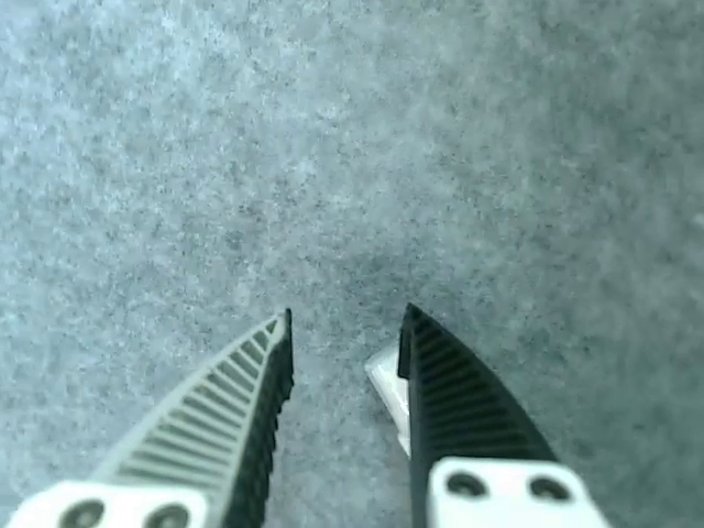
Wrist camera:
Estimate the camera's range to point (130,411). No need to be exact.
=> 182 millimeters
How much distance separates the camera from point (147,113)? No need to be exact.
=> 185 millimeters
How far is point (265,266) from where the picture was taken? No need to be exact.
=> 180 millimeters
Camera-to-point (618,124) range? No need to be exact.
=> 175 millimeters
